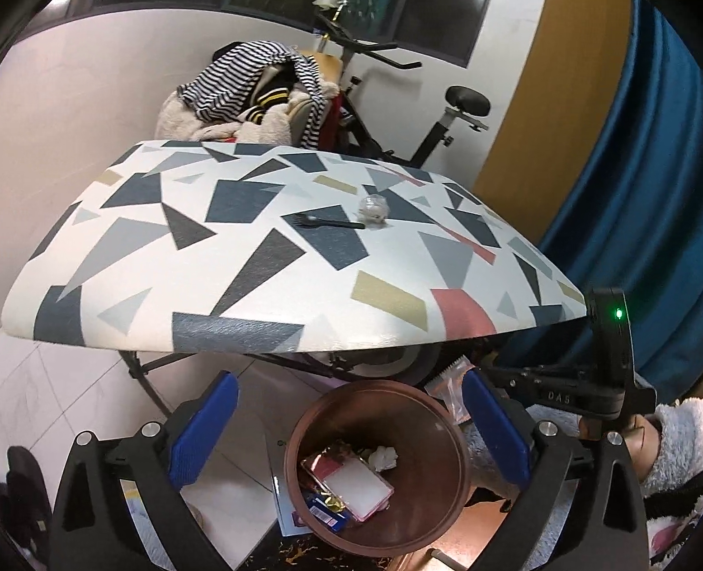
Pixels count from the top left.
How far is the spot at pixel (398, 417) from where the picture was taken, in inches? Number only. 16.9
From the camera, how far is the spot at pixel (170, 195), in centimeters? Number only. 34.5
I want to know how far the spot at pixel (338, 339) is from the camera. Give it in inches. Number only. 9.8
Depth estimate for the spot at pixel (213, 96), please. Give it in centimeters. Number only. 71.4
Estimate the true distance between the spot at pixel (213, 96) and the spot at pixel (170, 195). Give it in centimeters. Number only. 67.1
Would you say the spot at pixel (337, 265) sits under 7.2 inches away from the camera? No.
